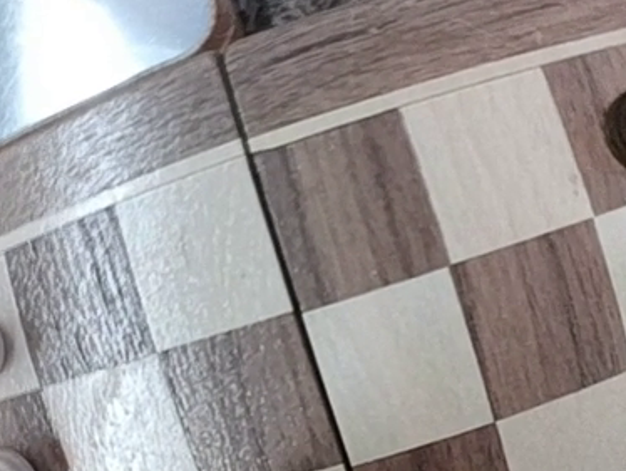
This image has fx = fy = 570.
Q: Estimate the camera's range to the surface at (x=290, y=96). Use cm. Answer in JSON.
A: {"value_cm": 10.7}
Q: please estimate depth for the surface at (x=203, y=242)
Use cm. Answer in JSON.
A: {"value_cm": 10.8}
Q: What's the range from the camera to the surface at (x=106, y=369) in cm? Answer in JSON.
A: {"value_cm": 10.9}
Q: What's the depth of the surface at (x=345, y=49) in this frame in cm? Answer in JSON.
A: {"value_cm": 10.6}
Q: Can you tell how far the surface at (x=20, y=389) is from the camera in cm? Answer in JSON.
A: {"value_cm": 11.1}
